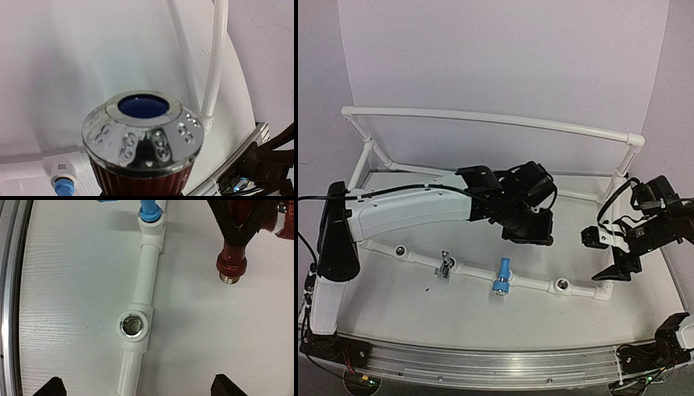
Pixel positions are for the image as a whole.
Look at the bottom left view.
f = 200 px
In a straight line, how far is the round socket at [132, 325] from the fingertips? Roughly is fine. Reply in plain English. It measures 14 centimetres.
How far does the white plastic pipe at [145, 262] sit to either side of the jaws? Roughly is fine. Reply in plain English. It's 1 centimetre right.
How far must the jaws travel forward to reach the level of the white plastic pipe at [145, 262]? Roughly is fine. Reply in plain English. About 21 centimetres, forward only.
